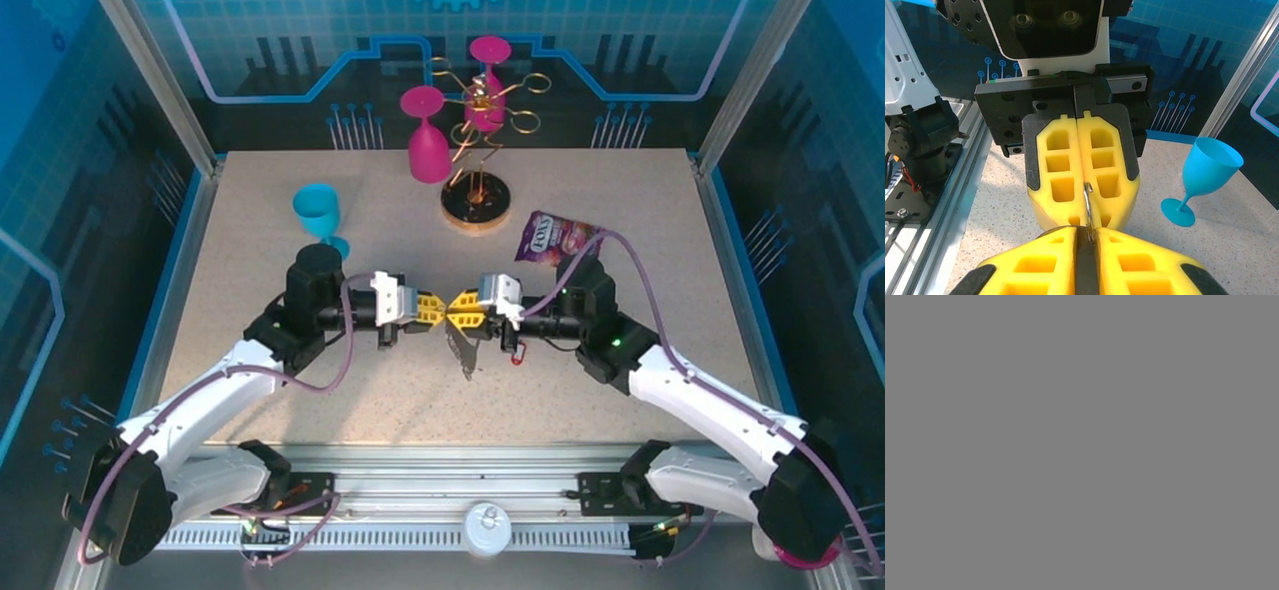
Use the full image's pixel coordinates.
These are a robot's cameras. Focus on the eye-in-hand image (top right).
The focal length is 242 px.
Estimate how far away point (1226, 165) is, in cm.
38.0
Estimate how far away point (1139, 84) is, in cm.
15.1
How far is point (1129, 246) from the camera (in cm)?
7.3
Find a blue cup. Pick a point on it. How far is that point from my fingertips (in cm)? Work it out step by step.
Where the fingertips would meet: pixel (1086, 239), depth ≈ 9.3 cm
Blue cup: pixel (1202, 178), depth ≈ 41.1 cm
Forward = object depth - fingertip depth = 41.1 - 9.3 = 31.8 cm
Right of the fingertips ≈ 20.3 cm
Down from the fingertips ≈ 1.4 cm
Total distance = √(forward² + right² + down²) = √(31.8² + 20.3² + 1.4²) = 37.8 cm
